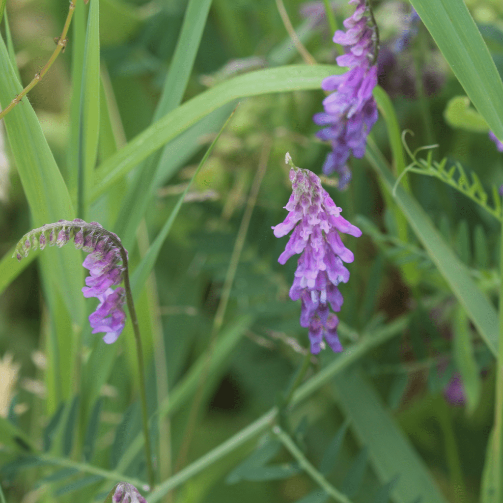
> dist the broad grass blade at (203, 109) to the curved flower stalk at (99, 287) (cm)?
5.8
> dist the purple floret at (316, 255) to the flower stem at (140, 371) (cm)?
5.6
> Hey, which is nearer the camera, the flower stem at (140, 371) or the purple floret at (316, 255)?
purple floret
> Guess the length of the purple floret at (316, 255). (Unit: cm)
3.7
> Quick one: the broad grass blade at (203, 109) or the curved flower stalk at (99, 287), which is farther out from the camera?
broad grass blade
